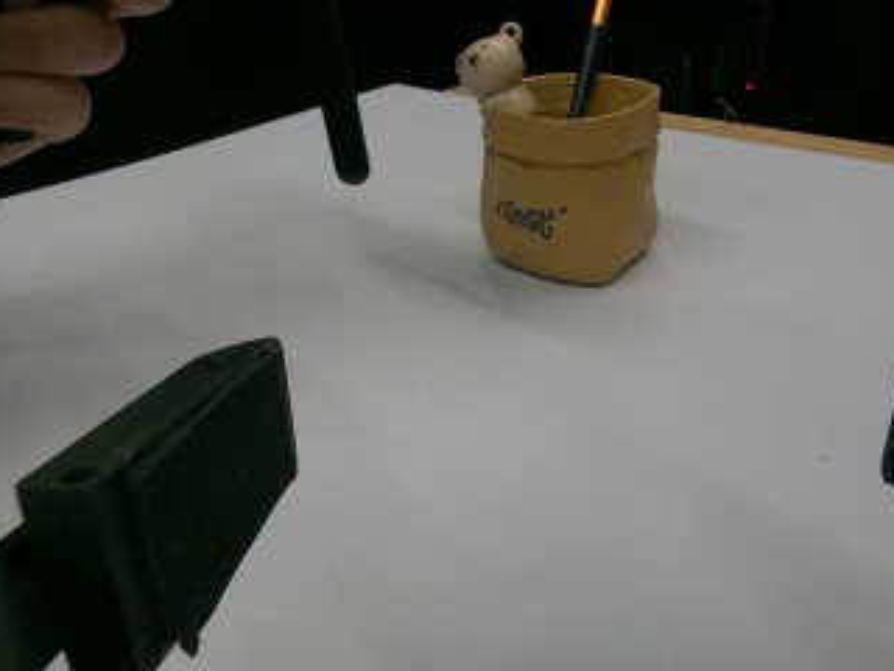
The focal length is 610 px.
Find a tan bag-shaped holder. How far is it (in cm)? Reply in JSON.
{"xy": [568, 197], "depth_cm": 25.3}
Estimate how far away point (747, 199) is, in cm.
34.4
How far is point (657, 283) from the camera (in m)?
0.276
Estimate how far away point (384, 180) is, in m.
0.413
